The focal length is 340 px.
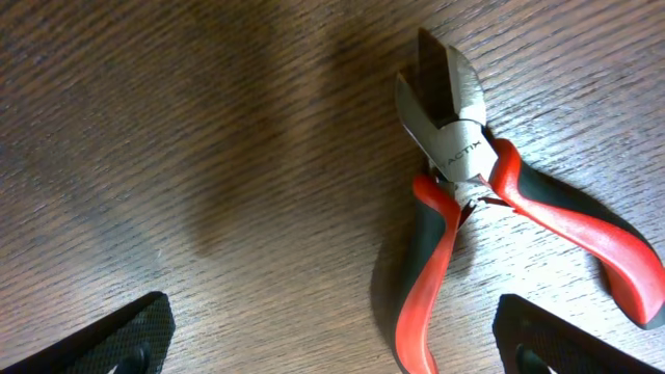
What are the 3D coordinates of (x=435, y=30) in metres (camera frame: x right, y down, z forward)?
(0.024, -0.034, 0.074)

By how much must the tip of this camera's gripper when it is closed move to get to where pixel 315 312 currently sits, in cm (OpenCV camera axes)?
(-0.5, 0.8, 2.0)

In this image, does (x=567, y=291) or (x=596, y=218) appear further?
(x=567, y=291)

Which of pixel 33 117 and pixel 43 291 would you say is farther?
pixel 43 291

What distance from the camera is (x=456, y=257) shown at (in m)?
0.103

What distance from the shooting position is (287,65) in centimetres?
7.8

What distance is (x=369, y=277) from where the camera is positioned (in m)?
0.107

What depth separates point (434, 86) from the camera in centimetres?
8.0

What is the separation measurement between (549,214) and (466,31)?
48 mm

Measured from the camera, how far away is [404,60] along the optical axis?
0.077 meters

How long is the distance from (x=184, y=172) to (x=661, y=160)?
0.127 meters

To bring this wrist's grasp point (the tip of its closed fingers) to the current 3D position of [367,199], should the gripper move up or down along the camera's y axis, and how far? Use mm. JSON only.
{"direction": "up", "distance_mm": 31}

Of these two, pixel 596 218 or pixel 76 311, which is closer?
pixel 596 218

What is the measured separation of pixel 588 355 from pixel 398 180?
0.053 metres

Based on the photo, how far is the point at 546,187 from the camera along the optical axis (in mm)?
84

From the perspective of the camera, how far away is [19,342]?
0.123 meters

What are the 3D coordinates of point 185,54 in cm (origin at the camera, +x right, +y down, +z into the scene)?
(-3.3, -3.0, 7.6)

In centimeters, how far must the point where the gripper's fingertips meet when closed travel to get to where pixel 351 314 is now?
2.4

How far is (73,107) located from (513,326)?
0.404 ft

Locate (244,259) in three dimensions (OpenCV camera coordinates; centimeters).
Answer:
(-2.6, 2.3, 10.4)

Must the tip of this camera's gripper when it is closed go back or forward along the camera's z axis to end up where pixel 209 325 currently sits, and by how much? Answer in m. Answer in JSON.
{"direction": "forward", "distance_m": 0.023}

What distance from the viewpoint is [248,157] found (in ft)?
0.289

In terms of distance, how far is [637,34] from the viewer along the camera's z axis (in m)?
0.074
